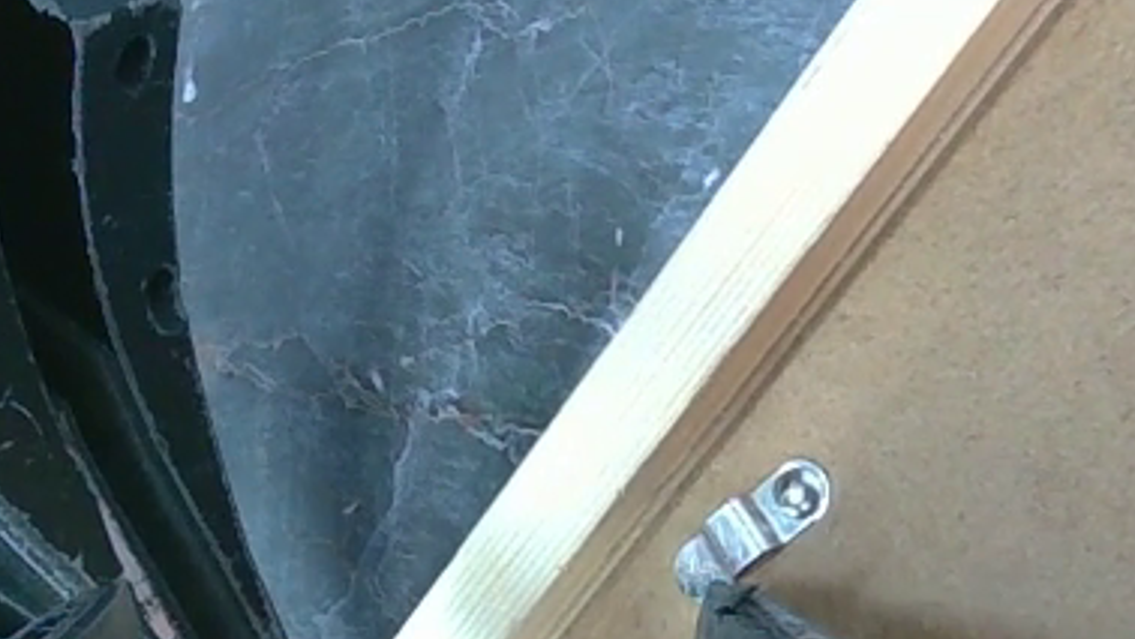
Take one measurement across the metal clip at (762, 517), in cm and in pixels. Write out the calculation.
Physical span: about 2.3 cm
Endpoints: (679, 580), (823, 472)
Span in pixels = sqrt((823 - 679)^2 + (580 - 472)^2) = 180 px
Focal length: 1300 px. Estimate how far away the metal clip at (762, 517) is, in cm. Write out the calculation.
Distance from the camera = focal length * physical span / span in pixels = 1300 * 2.3 / 180 = 16.6 cm
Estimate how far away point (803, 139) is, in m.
0.147
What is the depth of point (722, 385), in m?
0.153
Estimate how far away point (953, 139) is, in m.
0.140
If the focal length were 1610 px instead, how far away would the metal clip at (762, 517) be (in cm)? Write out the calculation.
Distance from the camera = focal length * physical span / span in pixels = 1610 * 2.3 / 180 = 20.6 cm
